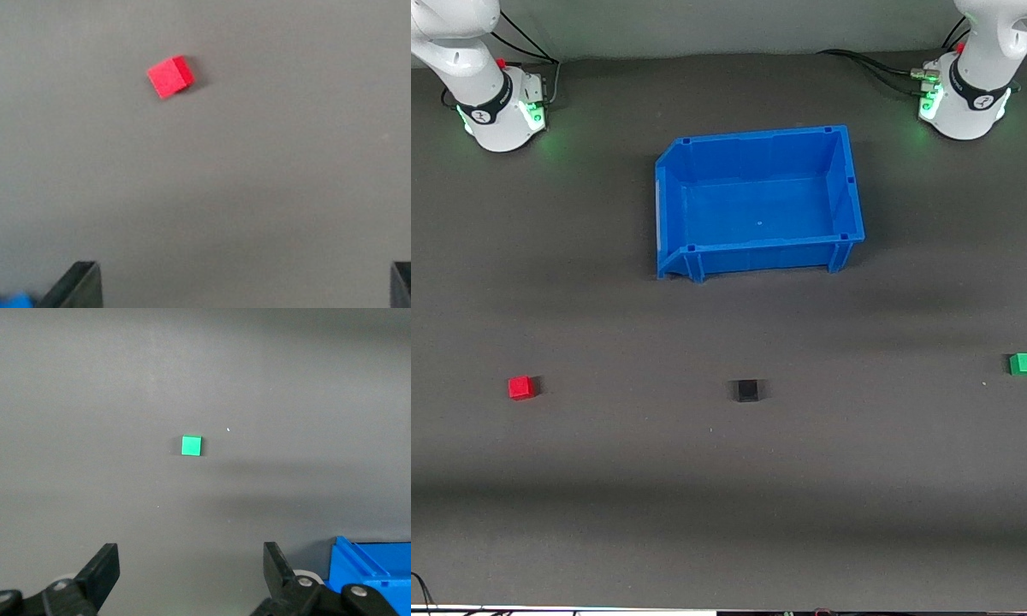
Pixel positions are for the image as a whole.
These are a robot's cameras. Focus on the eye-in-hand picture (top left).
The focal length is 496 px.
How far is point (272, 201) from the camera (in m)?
0.619
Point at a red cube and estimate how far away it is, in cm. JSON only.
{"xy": [170, 74], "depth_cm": 57.5}
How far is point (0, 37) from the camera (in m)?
0.607
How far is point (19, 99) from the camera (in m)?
0.617
